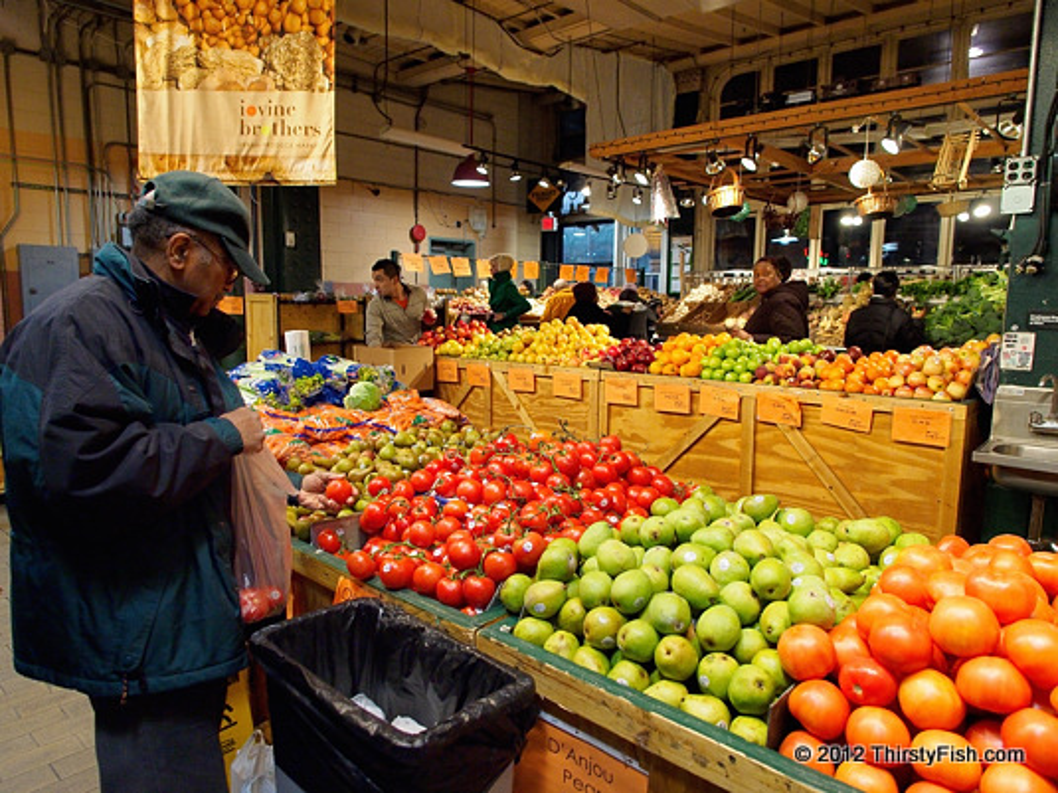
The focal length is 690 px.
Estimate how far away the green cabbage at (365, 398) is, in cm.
437.1
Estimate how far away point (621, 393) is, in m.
4.85
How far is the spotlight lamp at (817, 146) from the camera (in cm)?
649.2
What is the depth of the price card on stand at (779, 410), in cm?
409.8
